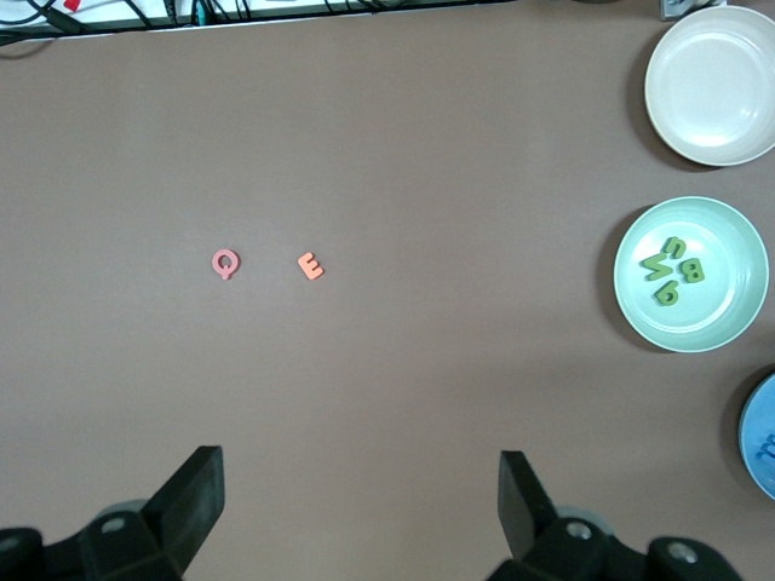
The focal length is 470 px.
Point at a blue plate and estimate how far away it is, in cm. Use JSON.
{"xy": [757, 423], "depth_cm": 60.9}
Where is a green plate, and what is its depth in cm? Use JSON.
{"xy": [690, 266], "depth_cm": 60.5}
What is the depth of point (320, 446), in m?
0.619
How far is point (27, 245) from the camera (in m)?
0.612
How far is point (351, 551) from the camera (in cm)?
62.1
